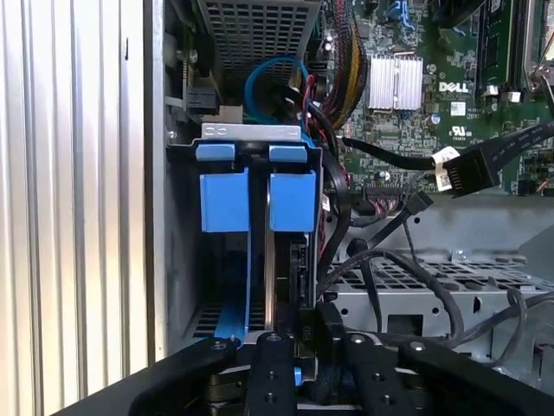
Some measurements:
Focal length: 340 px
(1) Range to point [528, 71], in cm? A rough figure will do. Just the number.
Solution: 29
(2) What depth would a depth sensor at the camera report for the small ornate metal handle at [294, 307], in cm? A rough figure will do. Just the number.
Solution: no small ornate metal handle visible
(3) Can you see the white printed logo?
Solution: yes
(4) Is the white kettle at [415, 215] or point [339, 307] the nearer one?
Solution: white kettle not found
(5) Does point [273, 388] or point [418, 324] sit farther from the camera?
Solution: point [418, 324]
